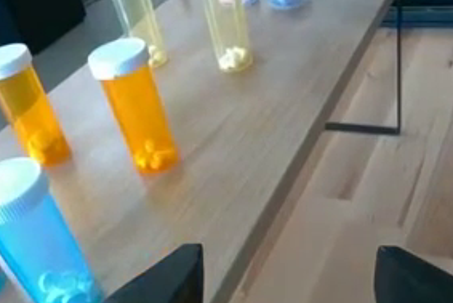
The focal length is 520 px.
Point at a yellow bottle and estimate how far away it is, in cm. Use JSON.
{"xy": [4, 69], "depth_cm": 25.3}
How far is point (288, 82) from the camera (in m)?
0.31
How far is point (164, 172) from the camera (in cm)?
26.2
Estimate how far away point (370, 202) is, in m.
0.43
